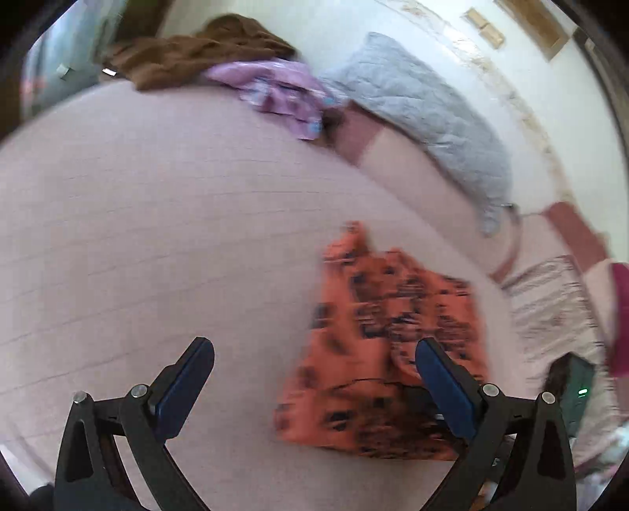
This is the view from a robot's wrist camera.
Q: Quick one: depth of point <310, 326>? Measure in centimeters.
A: 22.9 centimeters
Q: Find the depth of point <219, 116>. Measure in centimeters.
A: 36.6 centimeters
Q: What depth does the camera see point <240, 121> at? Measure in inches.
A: 15.3 inches
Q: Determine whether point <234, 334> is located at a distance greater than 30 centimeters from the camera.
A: Nope
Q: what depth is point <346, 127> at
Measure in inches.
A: 20.7 inches
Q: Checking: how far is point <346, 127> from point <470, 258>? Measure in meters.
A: 0.536 meters
